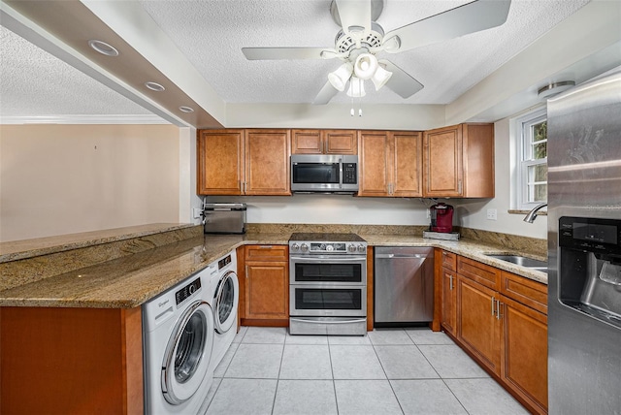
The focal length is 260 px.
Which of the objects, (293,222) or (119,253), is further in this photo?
(293,222)

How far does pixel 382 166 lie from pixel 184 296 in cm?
242

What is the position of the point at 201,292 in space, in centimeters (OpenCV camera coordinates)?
(-70, 55, 167)

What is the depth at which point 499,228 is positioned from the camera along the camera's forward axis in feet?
8.51

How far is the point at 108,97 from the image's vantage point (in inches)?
113

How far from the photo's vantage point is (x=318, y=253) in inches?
103

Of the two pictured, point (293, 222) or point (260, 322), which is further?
point (293, 222)

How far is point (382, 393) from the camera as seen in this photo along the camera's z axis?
1.80 metres

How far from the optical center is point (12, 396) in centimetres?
109

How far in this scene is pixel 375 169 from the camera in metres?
3.04

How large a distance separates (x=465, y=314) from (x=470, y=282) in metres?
0.30

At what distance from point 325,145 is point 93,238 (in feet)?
7.50

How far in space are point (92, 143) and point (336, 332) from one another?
391 cm

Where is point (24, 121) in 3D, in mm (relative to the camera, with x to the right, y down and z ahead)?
(-3774, -1134, 3430)

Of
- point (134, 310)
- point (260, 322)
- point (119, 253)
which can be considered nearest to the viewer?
point (134, 310)

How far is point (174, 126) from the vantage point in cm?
347

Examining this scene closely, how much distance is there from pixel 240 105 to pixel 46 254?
2327mm

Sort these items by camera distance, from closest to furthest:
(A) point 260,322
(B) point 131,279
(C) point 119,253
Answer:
(B) point 131,279, (C) point 119,253, (A) point 260,322

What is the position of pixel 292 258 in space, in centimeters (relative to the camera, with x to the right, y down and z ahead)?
(-18, 52, 263)

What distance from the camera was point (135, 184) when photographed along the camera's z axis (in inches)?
137

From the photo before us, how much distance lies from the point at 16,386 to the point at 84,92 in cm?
280

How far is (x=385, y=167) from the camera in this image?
304 cm
